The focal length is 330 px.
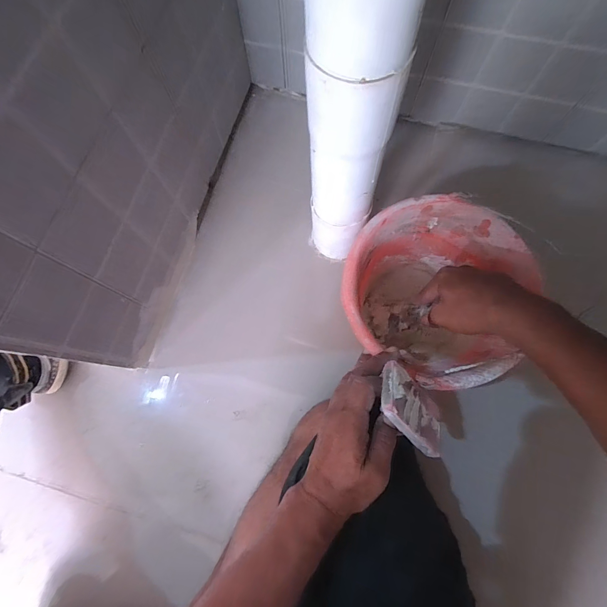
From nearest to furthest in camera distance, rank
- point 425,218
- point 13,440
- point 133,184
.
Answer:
1. point 133,184
2. point 425,218
3. point 13,440

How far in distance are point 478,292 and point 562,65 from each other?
432 millimetres

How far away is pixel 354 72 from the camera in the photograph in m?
0.251

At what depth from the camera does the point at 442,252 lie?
0.521 m

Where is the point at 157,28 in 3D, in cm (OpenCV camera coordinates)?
(-17.0, -32.0, 38.1)

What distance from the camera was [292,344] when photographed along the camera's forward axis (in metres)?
0.556

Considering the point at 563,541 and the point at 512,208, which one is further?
the point at 512,208

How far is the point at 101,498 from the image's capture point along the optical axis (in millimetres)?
508

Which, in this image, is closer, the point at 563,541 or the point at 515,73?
the point at 563,541

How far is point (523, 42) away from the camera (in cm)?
47.5

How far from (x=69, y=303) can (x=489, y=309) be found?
44.4 cm

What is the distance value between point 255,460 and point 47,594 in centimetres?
34.3

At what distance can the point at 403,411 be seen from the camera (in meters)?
0.326

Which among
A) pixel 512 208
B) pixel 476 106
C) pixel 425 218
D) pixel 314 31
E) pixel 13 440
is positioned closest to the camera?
pixel 314 31

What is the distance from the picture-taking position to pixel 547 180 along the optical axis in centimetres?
65.6

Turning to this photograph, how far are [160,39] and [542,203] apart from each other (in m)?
0.738

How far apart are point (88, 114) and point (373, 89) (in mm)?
274

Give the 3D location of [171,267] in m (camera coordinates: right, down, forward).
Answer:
(-0.222, -0.061, 0.551)

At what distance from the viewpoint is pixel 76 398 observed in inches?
21.30

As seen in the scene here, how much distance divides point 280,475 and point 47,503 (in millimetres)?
388

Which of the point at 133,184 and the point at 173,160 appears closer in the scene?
the point at 133,184

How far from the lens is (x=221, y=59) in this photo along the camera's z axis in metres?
0.531

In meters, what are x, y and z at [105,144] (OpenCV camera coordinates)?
(-0.212, -0.170, 0.350)
